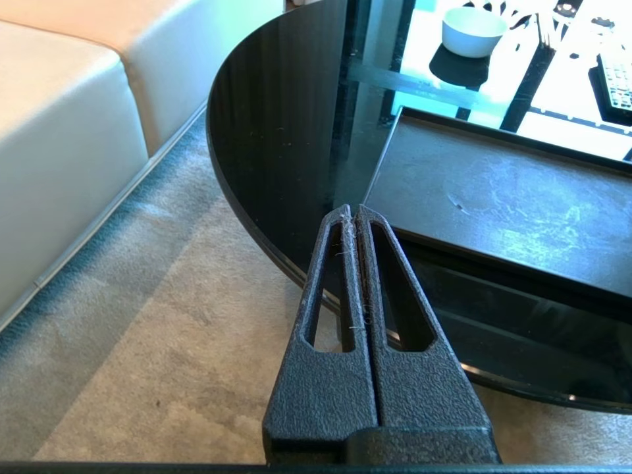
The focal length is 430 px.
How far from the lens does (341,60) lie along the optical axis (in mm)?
755

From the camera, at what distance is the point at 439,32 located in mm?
863

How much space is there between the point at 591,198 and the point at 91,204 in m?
0.852

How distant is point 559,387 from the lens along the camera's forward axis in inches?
15.33

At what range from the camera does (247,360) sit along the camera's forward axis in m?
0.839

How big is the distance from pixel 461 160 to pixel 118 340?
2.362ft

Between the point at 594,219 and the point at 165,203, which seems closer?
the point at 594,219

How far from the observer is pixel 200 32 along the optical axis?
1014mm

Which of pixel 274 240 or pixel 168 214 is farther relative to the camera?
pixel 168 214

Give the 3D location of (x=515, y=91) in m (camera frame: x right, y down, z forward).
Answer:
(0.338, -0.247, 0.730)

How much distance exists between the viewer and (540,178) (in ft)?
1.868

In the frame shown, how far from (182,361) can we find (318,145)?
511 mm

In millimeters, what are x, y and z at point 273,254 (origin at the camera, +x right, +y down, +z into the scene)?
(-46, 19, 461)

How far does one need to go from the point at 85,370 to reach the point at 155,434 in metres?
0.195

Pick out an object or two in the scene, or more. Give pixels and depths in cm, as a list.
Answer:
- tray [521, 197]: 54.4 cm

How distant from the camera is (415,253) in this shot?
19.06 inches

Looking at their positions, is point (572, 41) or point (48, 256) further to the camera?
point (572, 41)

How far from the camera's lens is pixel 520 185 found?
55.8cm
